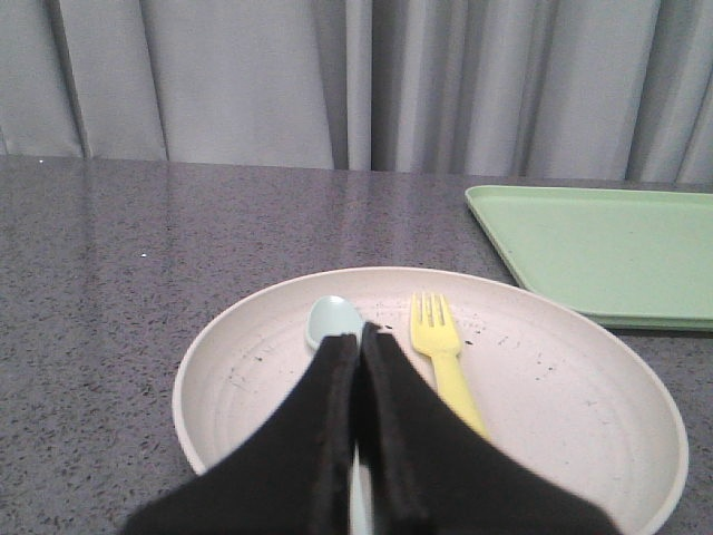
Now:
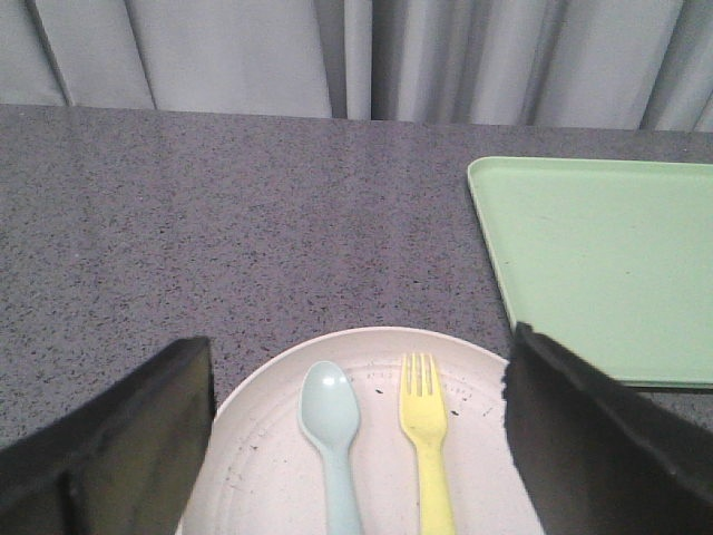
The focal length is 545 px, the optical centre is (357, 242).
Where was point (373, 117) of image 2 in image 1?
[373, 169]
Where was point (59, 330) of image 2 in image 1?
[58, 284]
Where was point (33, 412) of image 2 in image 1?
[23, 336]
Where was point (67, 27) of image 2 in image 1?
[96, 81]
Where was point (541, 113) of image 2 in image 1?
[530, 172]
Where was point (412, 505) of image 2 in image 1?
hidden
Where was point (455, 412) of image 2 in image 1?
[469, 342]
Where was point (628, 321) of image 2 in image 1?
[639, 287]
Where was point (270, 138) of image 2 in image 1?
[276, 179]
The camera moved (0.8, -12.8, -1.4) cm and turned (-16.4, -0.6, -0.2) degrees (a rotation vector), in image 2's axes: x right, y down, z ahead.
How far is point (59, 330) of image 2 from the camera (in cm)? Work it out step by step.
Match in image 1: (58, 284)
Lens distortion: small
With the camera's turn undone = (58, 284) rotated by (16.4, 0.6, 0.2) degrees = (60, 125)
Disparity in y = 125 - 330 = -205 px
Pixels from centre = 125 - 242 = -117 px
Depth = (focal length * move down - pixels from centre * move ahead) / disparity = (545 * (-12.8) - (-117) * (-1.4)) / (-205) = (-6976 - 163.8) / (-205) = -7139.8 / (-205) = 34.8 cm
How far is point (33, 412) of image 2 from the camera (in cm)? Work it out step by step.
Match in image 1: (23, 336)
Lens distortion: small
With the camera's turn undone = (23, 336) rotated by (16.4, 0.6, 0.2) degrees = (33, 178)
Disparity in y = 178 - 412 = -234 px
Pixels from centre = 178 - 242 = -64 px
Depth = (focal length * move down - pixels from centre * move ahead) / disparity = (545 * (-12.8) - (-64) * (-1.4)) / (-234) = (-6976 - 89.6) / (-234) = -7065.6 / (-234) = 30.2 cm
